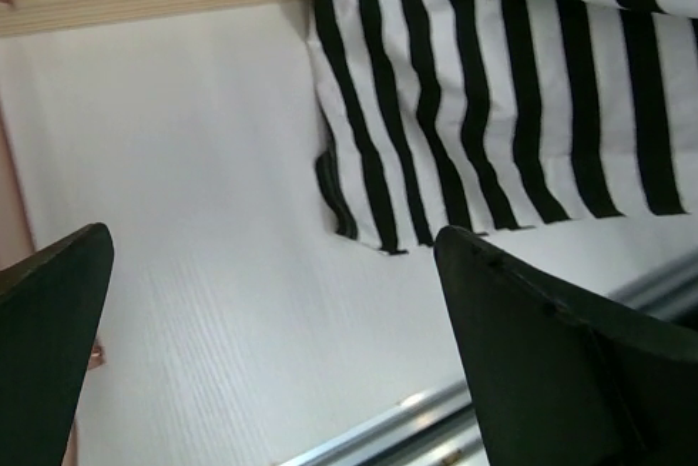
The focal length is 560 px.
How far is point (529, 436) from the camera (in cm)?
9.4
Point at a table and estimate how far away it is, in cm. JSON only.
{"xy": [183, 241], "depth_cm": 38.2}
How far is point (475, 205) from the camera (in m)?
0.437
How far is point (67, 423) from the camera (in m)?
0.116
